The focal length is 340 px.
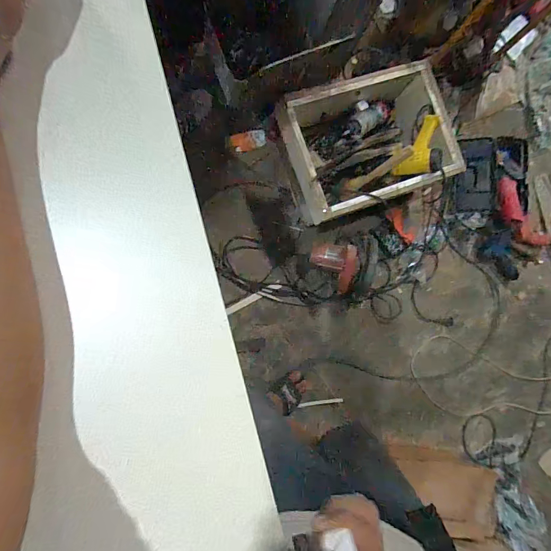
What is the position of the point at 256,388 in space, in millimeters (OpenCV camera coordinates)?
(-66, 382, 1161)

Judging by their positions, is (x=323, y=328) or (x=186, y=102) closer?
(x=186, y=102)

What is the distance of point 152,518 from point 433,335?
1.348 metres

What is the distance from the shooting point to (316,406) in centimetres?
120.5

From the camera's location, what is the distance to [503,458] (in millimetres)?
1369

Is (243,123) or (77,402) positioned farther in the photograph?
(243,123)

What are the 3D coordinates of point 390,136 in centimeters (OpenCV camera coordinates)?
(37.7, -45.5, 112.3)

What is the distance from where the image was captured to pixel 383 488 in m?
1.202

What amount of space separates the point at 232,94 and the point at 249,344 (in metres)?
0.826

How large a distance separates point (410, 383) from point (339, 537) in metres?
1.264

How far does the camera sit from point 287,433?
1.159 m

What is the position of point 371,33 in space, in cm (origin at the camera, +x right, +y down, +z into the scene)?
(35.2, -89.1, 125.9)

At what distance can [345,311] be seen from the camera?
1261 millimetres

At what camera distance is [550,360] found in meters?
1.470

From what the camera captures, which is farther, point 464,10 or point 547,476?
point 547,476

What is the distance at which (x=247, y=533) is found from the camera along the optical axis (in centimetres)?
26.0

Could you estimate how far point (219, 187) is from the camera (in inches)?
46.96

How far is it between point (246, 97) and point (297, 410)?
3.486ft

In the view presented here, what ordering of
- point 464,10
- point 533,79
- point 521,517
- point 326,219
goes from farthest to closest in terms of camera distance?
point 533,79
point 521,517
point 464,10
point 326,219

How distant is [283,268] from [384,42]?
94.3cm

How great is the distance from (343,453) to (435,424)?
1.374ft

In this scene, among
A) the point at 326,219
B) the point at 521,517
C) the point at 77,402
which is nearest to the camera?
the point at 77,402

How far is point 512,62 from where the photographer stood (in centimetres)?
139.2
